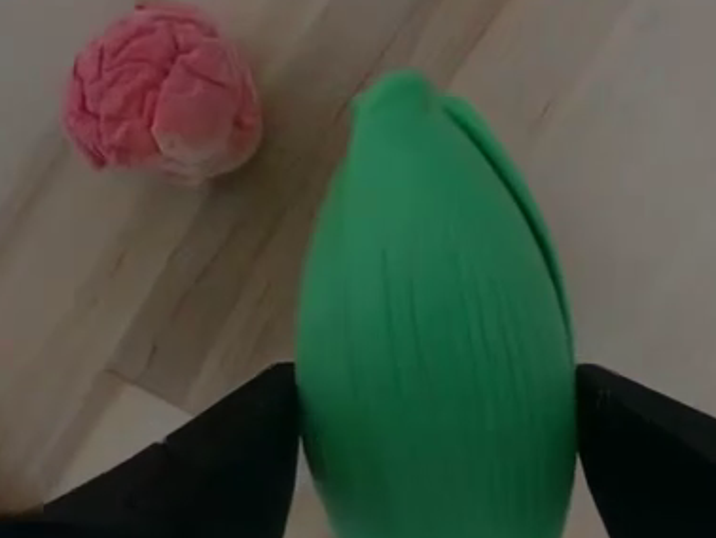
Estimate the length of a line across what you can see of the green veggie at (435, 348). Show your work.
True size ≈ 4.4 cm
Opposite edges: (294, 352), (572, 346)
Size in pixels = √((572 - 294)² + (352 - 346)²) = 278 px
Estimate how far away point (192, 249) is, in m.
0.117
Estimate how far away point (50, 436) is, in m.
0.121
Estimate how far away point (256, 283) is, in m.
0.120
